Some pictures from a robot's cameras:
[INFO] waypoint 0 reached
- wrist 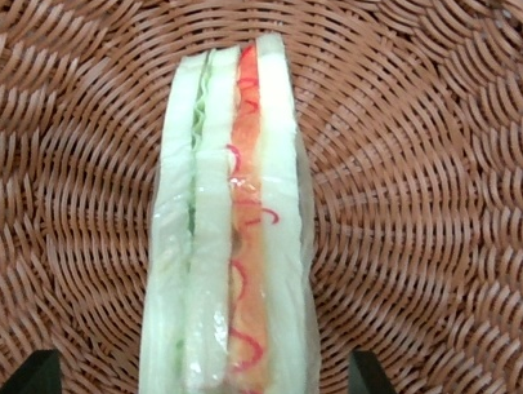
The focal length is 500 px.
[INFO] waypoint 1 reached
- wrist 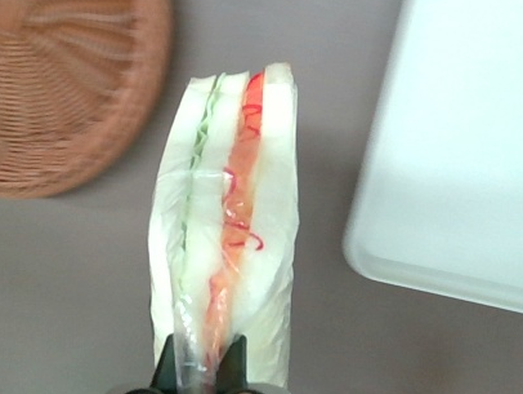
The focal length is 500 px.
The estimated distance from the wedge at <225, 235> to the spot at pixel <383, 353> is 37.3 centimeters.
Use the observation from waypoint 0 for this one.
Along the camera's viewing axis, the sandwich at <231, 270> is 14.9 centimeters out.
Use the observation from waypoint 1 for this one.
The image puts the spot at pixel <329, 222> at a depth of 44.5 centimeters.
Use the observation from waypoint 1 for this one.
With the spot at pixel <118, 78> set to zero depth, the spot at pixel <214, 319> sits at -27.5 centimeters.
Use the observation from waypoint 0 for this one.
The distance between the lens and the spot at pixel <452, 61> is 21.8 centimeters.
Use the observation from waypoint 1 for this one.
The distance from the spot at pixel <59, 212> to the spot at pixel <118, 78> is 14.8 centimeters.
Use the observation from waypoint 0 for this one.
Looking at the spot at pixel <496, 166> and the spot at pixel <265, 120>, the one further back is the spot at pixel <496, 166>.
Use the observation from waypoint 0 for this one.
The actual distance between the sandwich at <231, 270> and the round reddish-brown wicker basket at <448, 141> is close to 13.4 centimeters.
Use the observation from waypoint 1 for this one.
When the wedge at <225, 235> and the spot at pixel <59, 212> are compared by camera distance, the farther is the spot at pixel <59, 212>.
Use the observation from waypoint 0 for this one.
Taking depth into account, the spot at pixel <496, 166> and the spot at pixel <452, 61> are 5.0 centimeters apart.
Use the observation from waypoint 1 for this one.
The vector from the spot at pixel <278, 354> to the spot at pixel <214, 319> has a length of 3.1 centimeters.
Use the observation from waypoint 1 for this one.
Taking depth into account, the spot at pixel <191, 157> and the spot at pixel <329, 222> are 28.7 centimeters apart.
